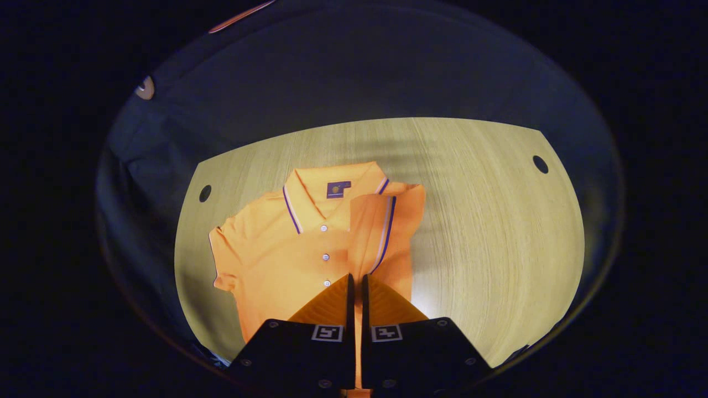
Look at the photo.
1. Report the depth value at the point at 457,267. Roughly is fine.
20 centimetres.
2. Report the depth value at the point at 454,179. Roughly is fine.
26 centimetres.
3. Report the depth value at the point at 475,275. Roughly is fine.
19 centimetres.
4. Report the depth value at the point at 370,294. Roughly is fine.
11 centimetres.
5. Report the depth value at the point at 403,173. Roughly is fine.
28 centimetres.
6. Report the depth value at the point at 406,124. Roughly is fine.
33 centimetres.
